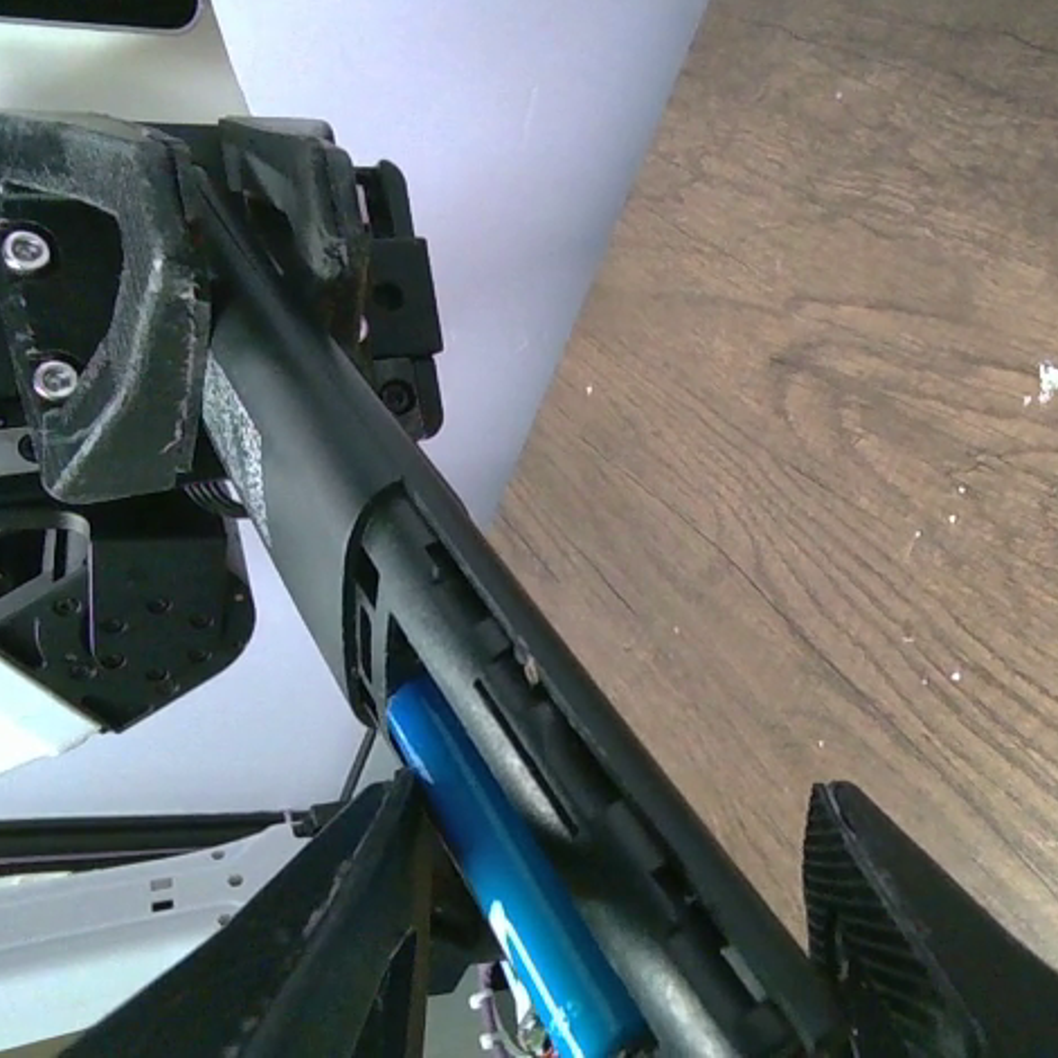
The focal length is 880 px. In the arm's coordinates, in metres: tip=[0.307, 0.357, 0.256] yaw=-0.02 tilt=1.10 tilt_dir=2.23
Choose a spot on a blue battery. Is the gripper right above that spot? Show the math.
Blue battery: pixel (590, 1018)
Spot straight below the gripper: (654, 834)
Error right in the image ≈ 0.016 m (measured parallel to the ground, though from here the point appears left of the landing spot)
Error up in the image ≈ -0.013 m
Image right, in the arm's axes = (cos(yaw), sin(yaw)) = (cos(-0.02), sin(-0.02)) = (1.000, -0.020)
Image up, in the arm's axes = (-sin(yaw), cos(yaw)) = (0.020, 1.000)
Move = error right · image right + error up · image up = 0.016 · (1.000, -0.020) + (-0.013) · (0.020, 1.000) = (0.016, -0.013) m
New position = tip + move = (0.307, 0.357) + (0.016, -0.013) = (0.323, 0.344) m
Length of the move = √(0.016² + (-0.013)²) = 0.021 m
Lined up (within 0.02 m)? 0.021 ≥ 0.02, so no
